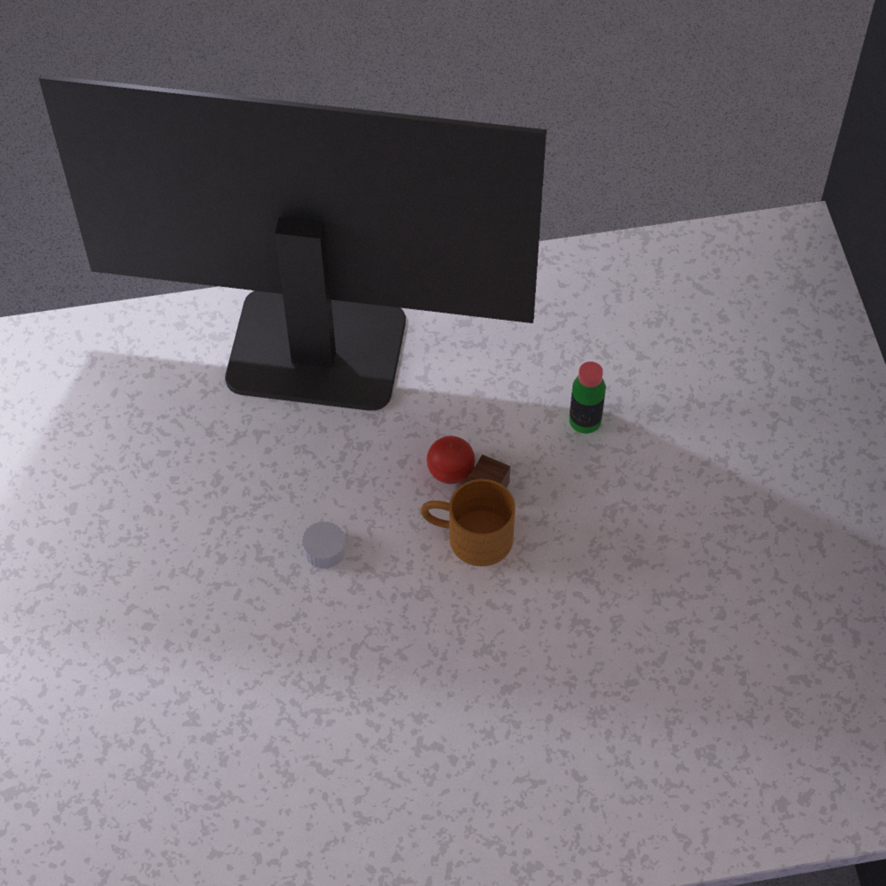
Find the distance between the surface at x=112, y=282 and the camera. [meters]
3.51
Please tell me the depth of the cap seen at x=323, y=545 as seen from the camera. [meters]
2.23
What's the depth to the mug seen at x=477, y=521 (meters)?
2.27
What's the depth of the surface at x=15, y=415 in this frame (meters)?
2.36
